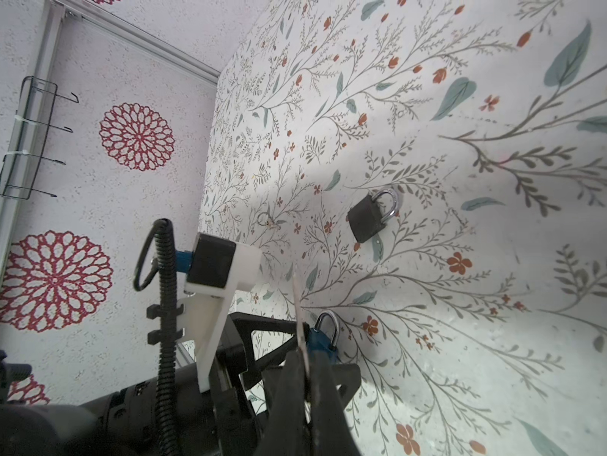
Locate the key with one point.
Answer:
[298,307]

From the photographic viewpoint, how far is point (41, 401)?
1.886 ft

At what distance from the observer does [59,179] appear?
600 mm

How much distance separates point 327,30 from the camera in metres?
0.331

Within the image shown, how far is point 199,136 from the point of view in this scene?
0.791 metres

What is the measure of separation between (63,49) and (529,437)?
97.6 centimetres

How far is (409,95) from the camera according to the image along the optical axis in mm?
218

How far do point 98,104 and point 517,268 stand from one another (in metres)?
0.871

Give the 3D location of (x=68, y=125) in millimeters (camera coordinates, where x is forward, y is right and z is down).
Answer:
(611, -558, -229)

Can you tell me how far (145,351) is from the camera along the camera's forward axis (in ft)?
2.274

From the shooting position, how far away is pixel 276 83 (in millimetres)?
433

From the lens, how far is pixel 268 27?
493 millimetres

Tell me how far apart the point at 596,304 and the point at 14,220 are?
2.804 feet

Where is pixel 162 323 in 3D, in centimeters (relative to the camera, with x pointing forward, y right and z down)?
(17.0, -9.2, 5.8)

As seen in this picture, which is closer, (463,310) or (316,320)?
(463,310)

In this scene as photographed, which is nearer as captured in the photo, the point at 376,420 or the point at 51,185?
the point at 376,420

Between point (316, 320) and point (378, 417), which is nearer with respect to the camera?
point (378, 417)

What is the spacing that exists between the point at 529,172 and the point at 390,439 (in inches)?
7.76
